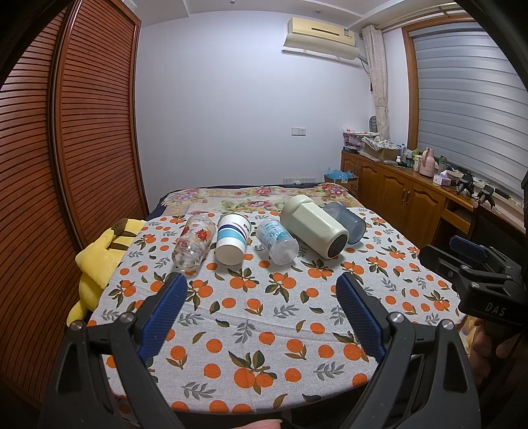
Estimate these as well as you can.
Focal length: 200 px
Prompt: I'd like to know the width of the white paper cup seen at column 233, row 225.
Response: About 2.2 inches.

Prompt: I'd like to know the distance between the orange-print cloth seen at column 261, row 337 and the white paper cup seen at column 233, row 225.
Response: It comes to 8.2 inches.

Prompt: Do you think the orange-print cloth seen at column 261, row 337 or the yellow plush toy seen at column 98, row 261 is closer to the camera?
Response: I'd say the orange-print cloth.

